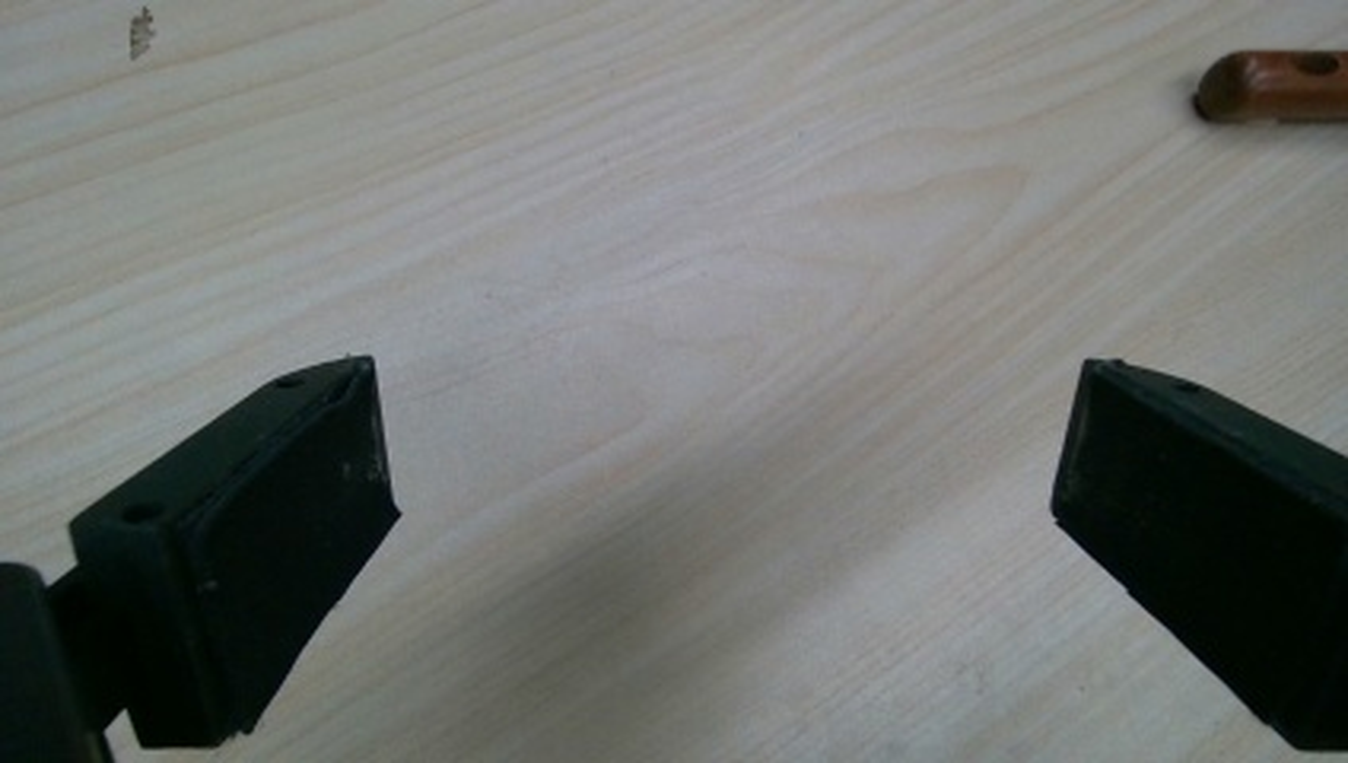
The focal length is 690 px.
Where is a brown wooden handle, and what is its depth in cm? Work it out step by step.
Position in the image: (1286, 87)
Edge pixels: (1271, 52), (1271, 119)
Size in the image = 119 − 52 = 67 px
Actual size ≈ 1.8 cm
Distance from the camera = focal length × actual size ÷ size in the image = 690 × 1.8 ÷ 67 = 18.5 cm
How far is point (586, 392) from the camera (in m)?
0.16
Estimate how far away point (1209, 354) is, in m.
0.18
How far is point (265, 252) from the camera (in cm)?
15.8
